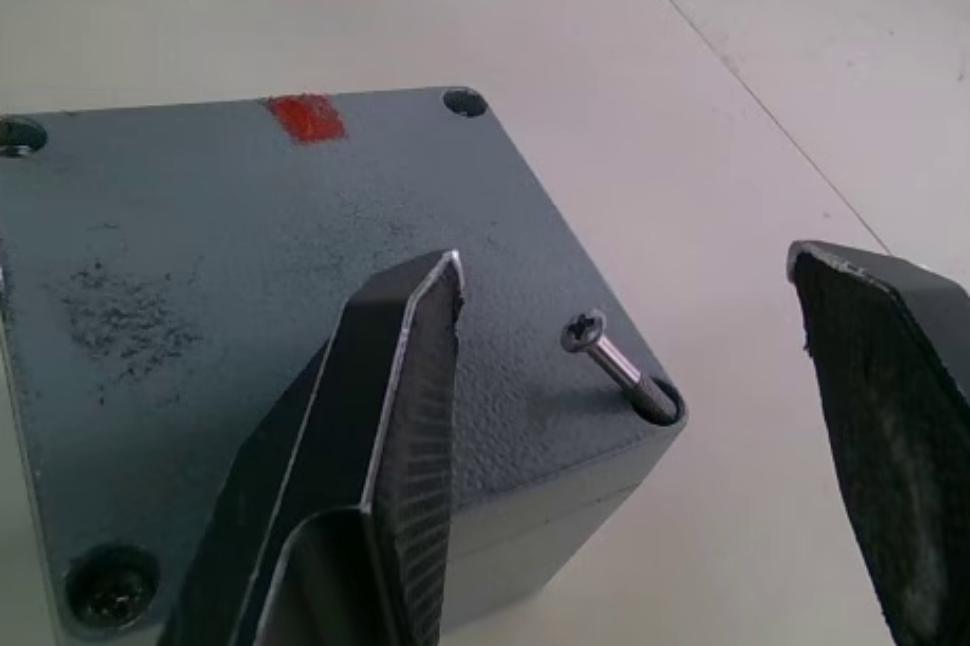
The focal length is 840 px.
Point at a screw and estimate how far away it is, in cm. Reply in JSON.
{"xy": [654, 397], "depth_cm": 11.4}
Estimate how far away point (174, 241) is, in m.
0.109
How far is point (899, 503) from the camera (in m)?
0.074
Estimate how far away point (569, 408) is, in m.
0.110
